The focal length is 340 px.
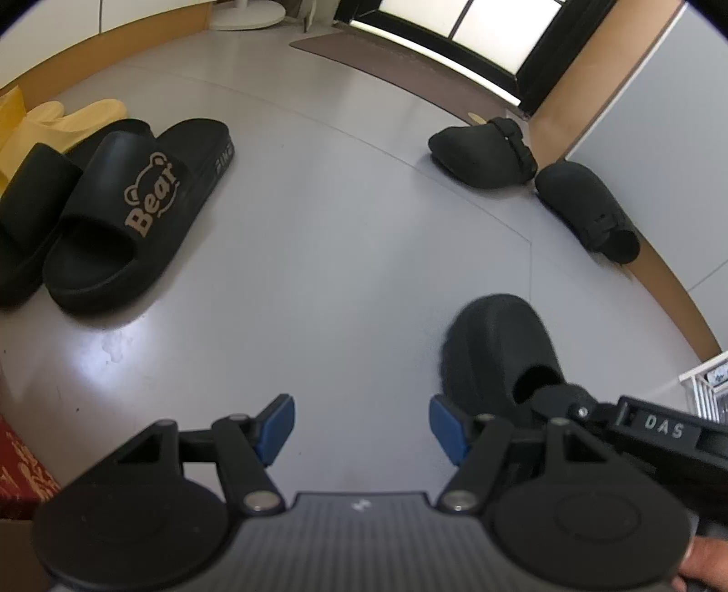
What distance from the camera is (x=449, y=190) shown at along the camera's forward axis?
1.494ft

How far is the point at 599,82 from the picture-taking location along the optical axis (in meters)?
0.433

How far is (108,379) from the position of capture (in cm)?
19.6

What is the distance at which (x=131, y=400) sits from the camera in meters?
0.197

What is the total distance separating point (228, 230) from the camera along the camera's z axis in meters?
0.297

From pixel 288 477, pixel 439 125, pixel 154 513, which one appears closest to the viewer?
pixel 154 513

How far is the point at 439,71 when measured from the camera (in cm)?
81.4

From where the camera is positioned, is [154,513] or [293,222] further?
[293,222]

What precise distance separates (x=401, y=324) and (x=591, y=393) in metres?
0.287

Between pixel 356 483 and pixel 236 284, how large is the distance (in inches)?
7.47

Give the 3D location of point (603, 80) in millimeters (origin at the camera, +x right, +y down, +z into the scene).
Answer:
(492, -487, 418)

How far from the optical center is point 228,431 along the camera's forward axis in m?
0.090

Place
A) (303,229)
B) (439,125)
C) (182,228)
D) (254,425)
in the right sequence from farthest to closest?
(439,125), (303,229), (182,228), (254,425)

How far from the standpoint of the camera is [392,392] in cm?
27.5

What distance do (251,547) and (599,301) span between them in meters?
0.613

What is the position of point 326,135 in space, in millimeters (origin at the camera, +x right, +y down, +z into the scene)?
(-53, -261, 428)

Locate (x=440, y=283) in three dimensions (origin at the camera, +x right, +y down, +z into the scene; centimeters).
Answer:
(8.3, -3.7, 35.3)

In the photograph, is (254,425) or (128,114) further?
(128,114)

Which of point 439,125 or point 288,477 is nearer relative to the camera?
point 288,477

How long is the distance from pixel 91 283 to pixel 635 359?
0.744m

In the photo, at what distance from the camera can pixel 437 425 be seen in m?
0.133

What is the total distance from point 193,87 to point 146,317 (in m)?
0.436

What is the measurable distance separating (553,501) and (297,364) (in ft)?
0.740
